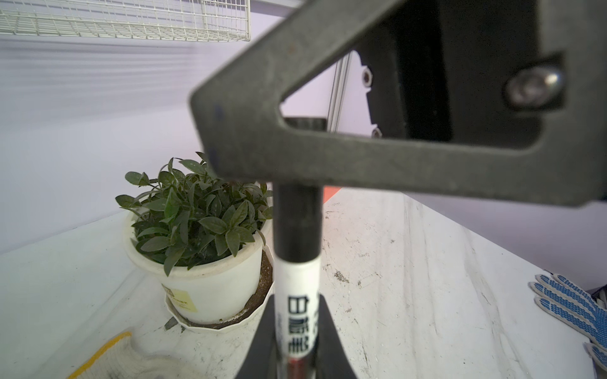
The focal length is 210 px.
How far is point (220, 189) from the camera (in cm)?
21.6
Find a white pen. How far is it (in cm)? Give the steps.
Location: (297, 285)
Opposite edges: (274, 281), (319, 281)
Size in the image = 319 − 274 = 45 px
Actual size ≈ 1.2 cm
Distance from the camera = focal length × actual size ÷ size in the image = 210 × 1.2 ÷ 45 = 5.6 cm
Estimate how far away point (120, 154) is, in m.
0.393
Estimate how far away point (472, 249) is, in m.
0.460
